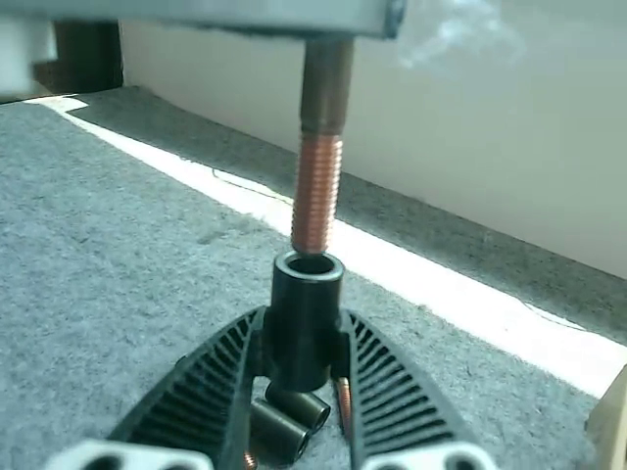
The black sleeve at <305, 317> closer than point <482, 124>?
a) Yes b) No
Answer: a
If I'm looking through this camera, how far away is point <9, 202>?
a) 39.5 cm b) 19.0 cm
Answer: a
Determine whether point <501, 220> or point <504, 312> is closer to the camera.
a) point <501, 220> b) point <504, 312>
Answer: b
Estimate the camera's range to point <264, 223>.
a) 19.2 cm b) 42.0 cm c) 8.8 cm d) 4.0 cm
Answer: b
